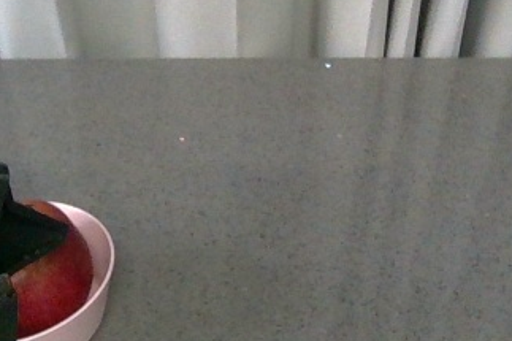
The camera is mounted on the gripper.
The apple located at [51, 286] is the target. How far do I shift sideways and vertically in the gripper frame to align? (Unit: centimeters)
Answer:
The gripper should go 10.5 centimeters left and 17.1 centimeters down.
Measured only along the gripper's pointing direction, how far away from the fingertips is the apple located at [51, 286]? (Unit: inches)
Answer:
About 7.5 inches along the axis.
